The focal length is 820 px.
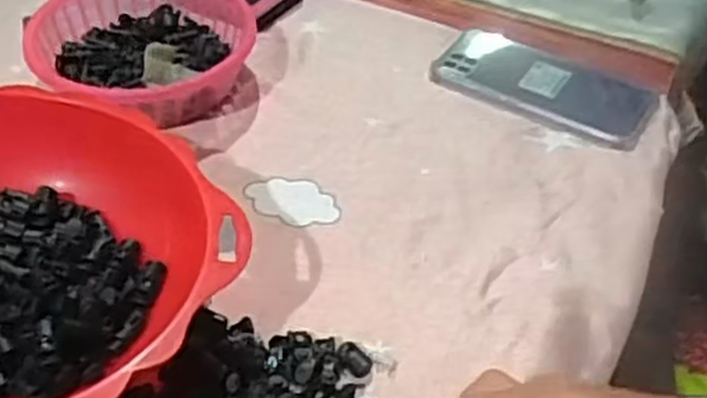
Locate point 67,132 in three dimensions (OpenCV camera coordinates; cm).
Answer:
(-17.1, -4.0, 48.0)

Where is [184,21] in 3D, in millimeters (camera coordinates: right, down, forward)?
(-140, -147, 671)

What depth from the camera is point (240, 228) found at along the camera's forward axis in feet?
1.382

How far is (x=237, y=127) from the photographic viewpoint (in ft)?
1.968

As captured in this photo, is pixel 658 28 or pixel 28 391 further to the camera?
pixel 658 28

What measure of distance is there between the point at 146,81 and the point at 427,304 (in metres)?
0.276

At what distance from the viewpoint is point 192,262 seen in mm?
458

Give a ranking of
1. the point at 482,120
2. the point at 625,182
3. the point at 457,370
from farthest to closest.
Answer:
the point at 482,120 > the point at 625,182 > the point at 457,370

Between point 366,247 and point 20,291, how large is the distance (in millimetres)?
209

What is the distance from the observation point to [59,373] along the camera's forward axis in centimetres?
39.5

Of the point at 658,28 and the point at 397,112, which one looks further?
the point at 658,28

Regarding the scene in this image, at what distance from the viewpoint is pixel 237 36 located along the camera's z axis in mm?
706

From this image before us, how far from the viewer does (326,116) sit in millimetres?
612

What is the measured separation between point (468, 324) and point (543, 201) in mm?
127

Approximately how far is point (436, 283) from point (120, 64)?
298 mm

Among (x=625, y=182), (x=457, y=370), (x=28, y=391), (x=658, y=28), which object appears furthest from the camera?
(x=658, y=28)

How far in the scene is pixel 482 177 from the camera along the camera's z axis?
0.571m

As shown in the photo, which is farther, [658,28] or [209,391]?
[658,28]

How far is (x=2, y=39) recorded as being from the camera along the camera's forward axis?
671 mm

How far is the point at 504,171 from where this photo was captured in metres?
0.578

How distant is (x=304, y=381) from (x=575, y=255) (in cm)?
19.8

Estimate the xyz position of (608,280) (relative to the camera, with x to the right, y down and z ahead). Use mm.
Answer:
(154, 49, 505)

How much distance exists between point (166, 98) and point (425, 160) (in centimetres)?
18.5
